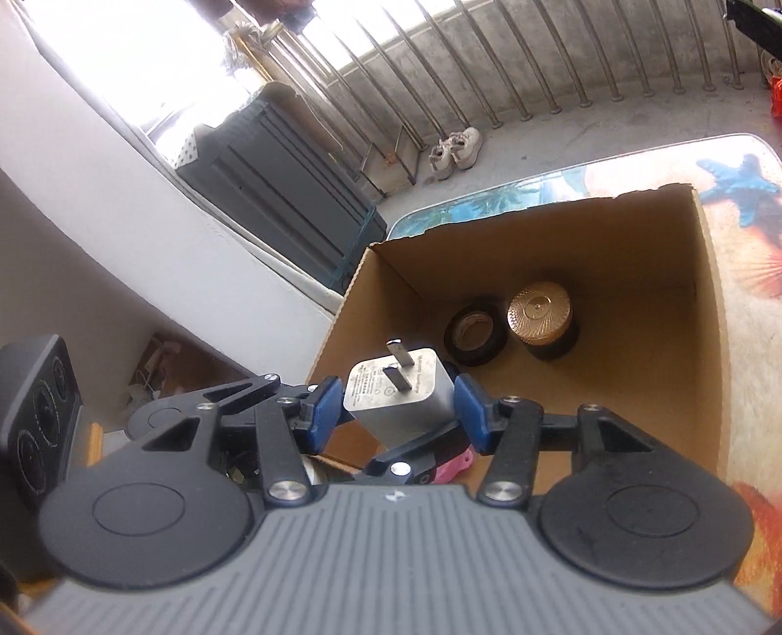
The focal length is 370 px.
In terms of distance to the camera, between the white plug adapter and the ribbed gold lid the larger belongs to the ribbed gold lid.
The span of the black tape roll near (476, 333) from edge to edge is 6.7 cm.
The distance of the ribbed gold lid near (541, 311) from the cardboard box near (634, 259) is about 9.2 cm.
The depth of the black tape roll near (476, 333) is 36.6 cm.
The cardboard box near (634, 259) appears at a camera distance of 24.8 cm.
